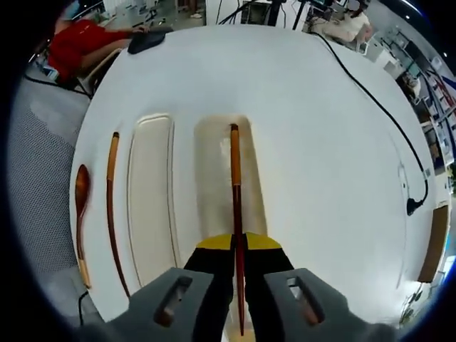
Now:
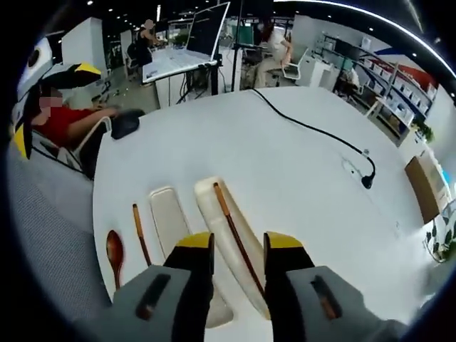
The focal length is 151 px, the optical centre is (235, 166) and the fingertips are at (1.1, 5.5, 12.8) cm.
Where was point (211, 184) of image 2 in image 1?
[227, 125]
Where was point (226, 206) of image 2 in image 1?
[239, 163]
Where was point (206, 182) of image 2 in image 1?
[221, 121]
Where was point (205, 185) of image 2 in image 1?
[218, 124]
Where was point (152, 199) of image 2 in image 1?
[139, 127]
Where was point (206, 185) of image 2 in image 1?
[219, 125]
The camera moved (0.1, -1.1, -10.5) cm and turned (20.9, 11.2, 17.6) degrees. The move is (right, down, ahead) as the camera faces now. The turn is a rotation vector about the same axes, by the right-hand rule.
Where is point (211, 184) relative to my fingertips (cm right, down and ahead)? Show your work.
In image 1: (227, 125)
Lens distortion: small
Corrected for the turn = (227, 125) rotated by (-20.9, -11.2, -17.6) degrees = (194, 189)
Disparity in x = 194 - 211 = -17 px
Pixels from centre = 194 - 235 = -41 px
Depth = (focal length * move right - pixels from centre * move ahead) / disparity = (151 * 0.1 - (-41) * (-10.5)) / (-17) = (15.1 - 430.5) / (-17) = -415.4 / (-17) = 24.4 cm
Right of the camera: about -4.0 cm
Down from the camera: about 3.1 cm
From the fingertips = (right, down, depth) - fingertips = (-4.0, 3.1, 24.4) - (1.1, 5.5, 12.8) = (-5.1, -2.4, 11.6) cm
Between the fingers? no
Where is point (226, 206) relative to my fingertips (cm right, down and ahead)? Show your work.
In image 1: (239, 163)
Lens distortion: too large to triangulate
Depth by eye: about 23.0 cm
Right of the camera: about -1.4 cm
Down from the camera: about 6.4 cm
From the fingertips = (right, down, depth) - fingertips = (-1.4, 6.4, 23.0) - (1.1, 5.5, 12.8) = (-2.5, 0.9, 10.2) cm
Between the fingers? no
